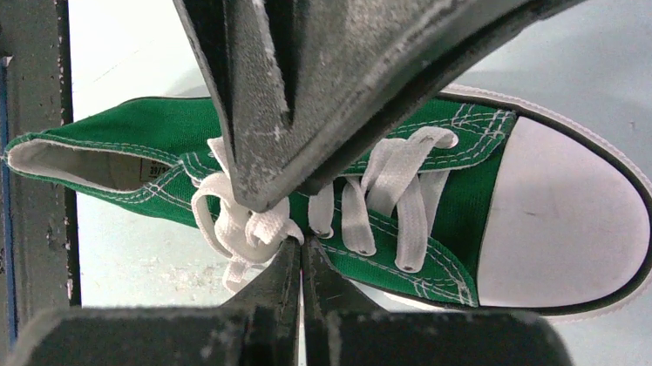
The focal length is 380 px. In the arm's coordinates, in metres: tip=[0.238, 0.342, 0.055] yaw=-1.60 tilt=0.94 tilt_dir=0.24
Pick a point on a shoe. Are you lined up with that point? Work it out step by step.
Shoe: at (492, 211)
Where the gripper would land, going straight down: (333, 233)
Offset right in the image ≈ 0.070 m
Offset up in the image ≈ 0.012 m
Image right, in the arm's axes = (cos(yaw), sin(yaw)) = (cos(-1.60), sin(-1.60)) = (-0.029, -1.000)
Image up, in the arm's axes = (-sin(yaw), cos(yaw)) = (1.000, -0.029)
Move = offset right × image right + offset up × image up = 0.070 × (-0.029, -1.000) + 0.012 × (1.000, -0.029) = (0.010, -0.070) m
New position = tip + move = (0.238, 0.342) + (0.010, -0.070) = (0.248, 0.272) m
Length of the move = √(0.010² + (-0.070)²) = 0.071 m
Lined up (within 0.02 m)? 0.071 ≥ 0.02, so no
